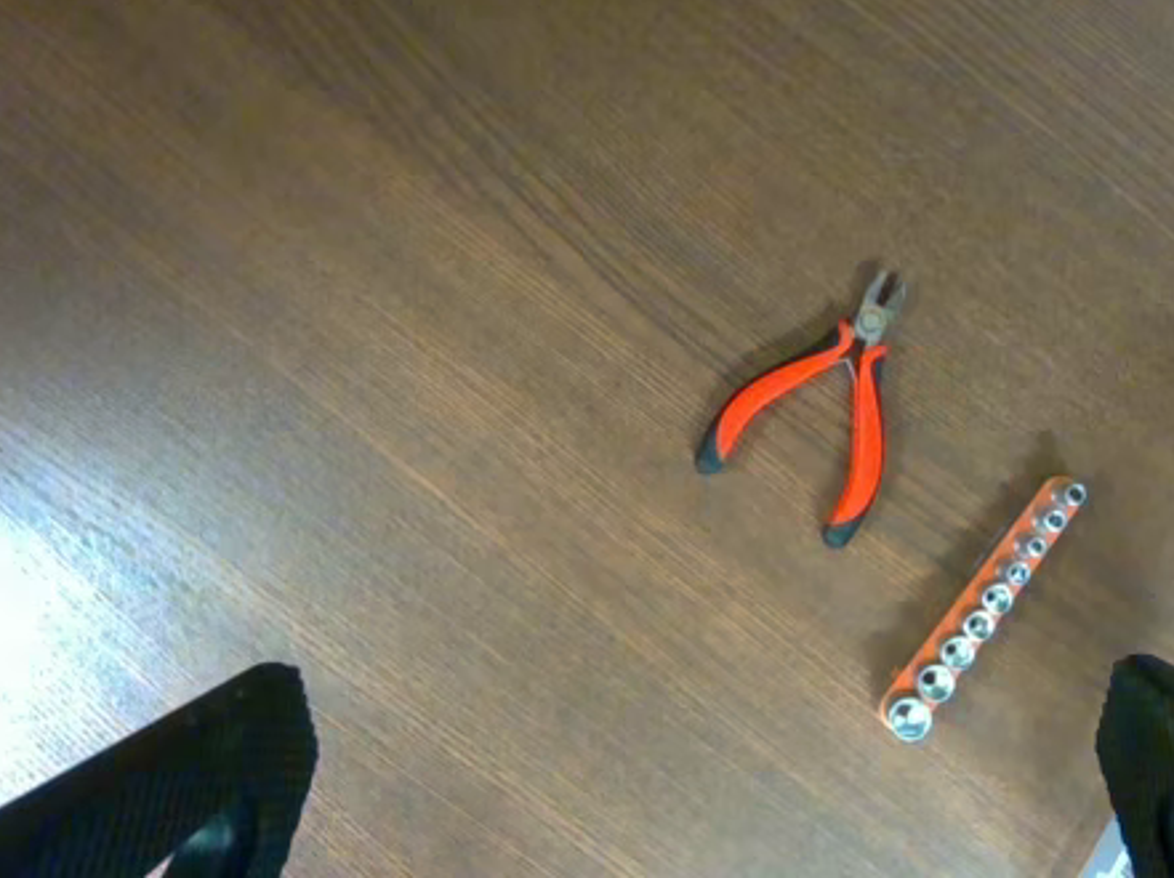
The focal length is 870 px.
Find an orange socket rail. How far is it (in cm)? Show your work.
Position in the image: (927, 682)
Endpoints: (893, 730), (1069, 476)
Span in pixels = sqrt((1069 - 893)^2 + (730 - 476)^2) = 309 px
True span: about 12.1 cm
Distance from the camera = focal length * true span / span in pixels = 870 * 12.1 / 309 = 34.1 cm
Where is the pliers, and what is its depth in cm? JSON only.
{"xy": [855, 349], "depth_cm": 34.9}
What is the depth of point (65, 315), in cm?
34.5
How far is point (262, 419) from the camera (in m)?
0.344
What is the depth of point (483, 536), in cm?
34.2
